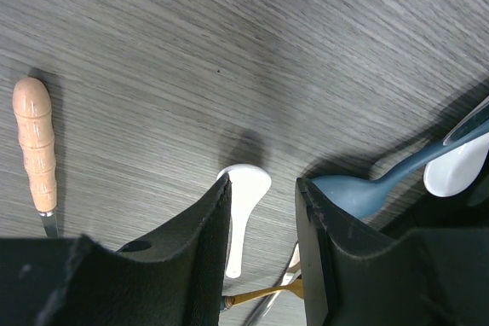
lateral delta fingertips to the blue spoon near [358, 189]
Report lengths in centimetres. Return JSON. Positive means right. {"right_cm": 4.3}
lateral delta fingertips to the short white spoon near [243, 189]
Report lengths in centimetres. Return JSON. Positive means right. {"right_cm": -1.1}
